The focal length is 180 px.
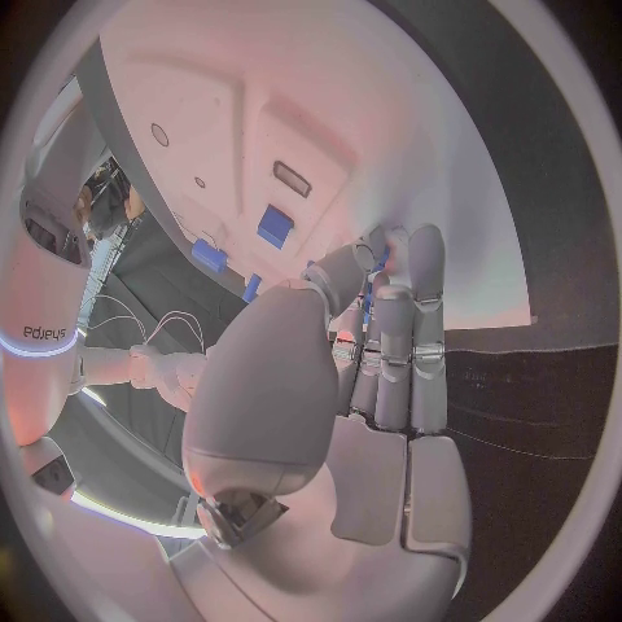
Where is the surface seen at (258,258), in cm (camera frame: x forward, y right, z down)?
(22.9, -7.5, -5.9)

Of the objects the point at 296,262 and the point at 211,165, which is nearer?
the point at 211,165

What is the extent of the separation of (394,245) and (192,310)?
1.31 meters

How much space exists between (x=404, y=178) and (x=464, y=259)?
0.06 metres

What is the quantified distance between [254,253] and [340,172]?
0.17 meters

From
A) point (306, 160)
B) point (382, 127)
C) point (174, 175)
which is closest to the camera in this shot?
point (382, 127)

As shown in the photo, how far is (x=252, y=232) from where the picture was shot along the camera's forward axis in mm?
182

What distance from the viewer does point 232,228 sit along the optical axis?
194 mm

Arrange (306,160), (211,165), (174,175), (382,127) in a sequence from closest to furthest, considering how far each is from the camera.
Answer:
(382,127)
(306,160)
(211,165)
(174,175)

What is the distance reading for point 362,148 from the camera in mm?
70

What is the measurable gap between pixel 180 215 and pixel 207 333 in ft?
3.63

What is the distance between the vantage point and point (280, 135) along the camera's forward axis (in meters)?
0.07

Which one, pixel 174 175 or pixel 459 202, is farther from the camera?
pixel 174 175

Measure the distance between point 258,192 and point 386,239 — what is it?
96mm

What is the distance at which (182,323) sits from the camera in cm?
103.2

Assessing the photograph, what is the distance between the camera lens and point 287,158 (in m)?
0.08

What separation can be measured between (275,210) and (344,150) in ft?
0.21

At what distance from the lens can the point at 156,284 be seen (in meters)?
0.97

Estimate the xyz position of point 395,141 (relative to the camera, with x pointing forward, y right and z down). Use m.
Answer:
(0.061, 0.037, -0.062)

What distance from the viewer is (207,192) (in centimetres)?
13.5

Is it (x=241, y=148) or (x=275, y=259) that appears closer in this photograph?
(x=241, y=148)

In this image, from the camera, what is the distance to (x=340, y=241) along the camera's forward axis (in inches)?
5.26

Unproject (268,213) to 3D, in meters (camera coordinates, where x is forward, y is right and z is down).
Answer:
(0.119, -0.033, -0.058)
